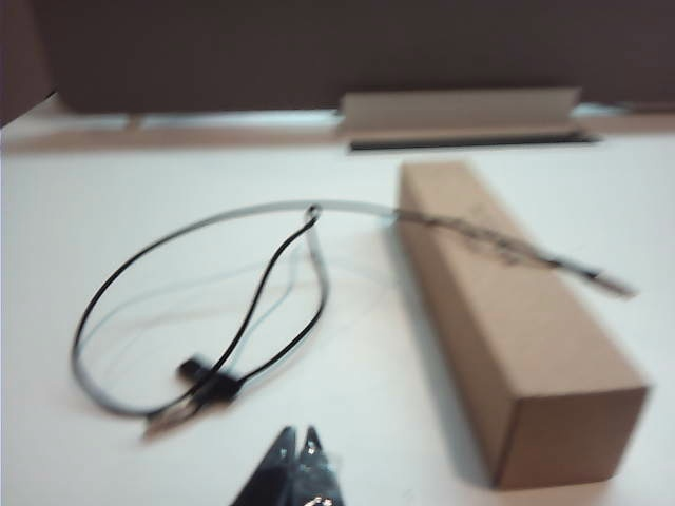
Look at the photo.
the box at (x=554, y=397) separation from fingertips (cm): 17
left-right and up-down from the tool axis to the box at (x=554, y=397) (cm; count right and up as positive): 10, -9
